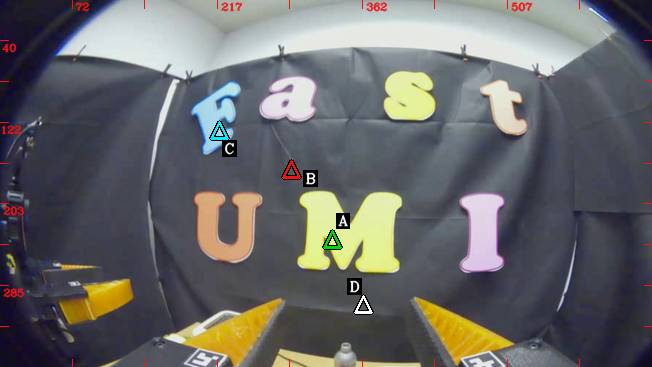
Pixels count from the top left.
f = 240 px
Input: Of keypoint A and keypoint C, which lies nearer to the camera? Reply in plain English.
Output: Keypoint A is closer to the camera.
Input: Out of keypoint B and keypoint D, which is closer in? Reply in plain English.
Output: Keypoint D, by the look of it.
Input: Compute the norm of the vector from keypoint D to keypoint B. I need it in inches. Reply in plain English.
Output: They're about 24.2 inches apart.
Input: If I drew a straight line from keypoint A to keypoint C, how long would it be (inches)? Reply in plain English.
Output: About 29.8 inches.
